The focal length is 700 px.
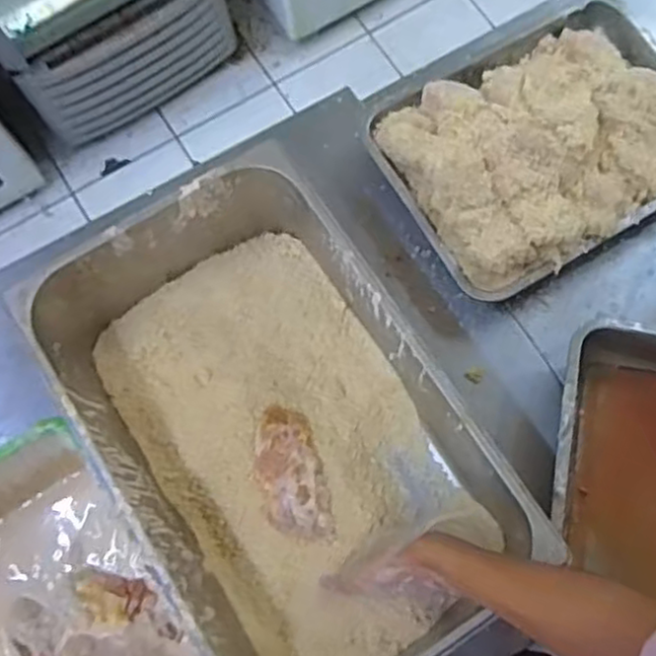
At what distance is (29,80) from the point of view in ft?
6.081

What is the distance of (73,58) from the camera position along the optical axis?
1.873m

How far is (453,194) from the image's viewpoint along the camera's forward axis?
80.6 centimetres

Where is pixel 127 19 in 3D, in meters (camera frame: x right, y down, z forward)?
(-0.478, -0.745, 1.868)

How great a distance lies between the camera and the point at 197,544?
30.04 inches

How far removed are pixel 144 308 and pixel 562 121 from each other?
538 mm

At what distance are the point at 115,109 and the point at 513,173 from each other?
1.513 metres

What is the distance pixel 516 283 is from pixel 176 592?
48.8cm

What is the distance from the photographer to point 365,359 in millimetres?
814

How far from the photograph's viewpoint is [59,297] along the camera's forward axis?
30.12 inches

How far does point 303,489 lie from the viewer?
75.6 centimetres

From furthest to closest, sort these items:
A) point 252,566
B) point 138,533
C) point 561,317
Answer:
point 561,317 → point 252,566 → point 138,533

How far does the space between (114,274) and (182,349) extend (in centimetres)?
11.0

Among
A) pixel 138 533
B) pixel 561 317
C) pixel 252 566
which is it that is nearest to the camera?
pixel 138 533

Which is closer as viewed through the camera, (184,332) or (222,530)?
(222,530)

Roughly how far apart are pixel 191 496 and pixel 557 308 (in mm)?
481

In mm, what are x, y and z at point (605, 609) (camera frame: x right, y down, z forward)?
(202, 205, 479)

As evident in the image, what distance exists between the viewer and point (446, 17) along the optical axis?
7.159 ft

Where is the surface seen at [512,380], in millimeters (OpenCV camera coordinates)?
(219, 62, 816)

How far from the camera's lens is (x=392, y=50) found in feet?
7.115

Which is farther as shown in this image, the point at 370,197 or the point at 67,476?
the point at 370,197

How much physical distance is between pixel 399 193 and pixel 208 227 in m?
0.229

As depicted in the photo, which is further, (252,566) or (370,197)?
(370,197)
